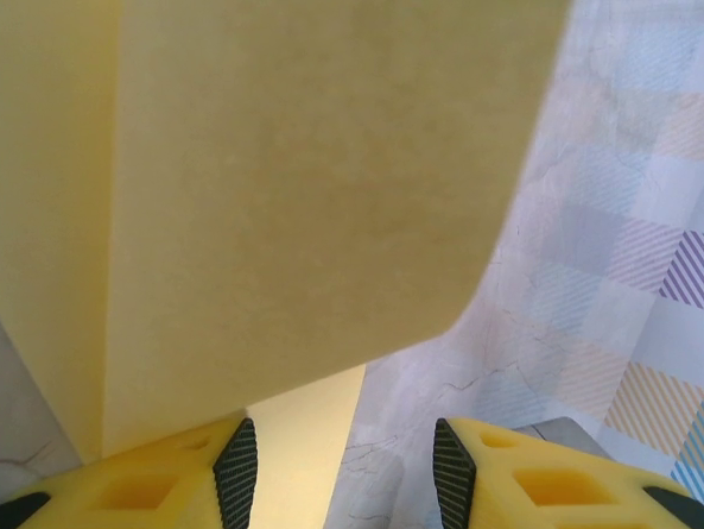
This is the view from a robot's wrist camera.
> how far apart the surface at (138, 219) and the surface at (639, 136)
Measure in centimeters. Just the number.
26.9
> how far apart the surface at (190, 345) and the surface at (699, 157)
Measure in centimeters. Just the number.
51.3
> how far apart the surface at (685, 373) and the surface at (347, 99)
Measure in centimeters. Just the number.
62.1
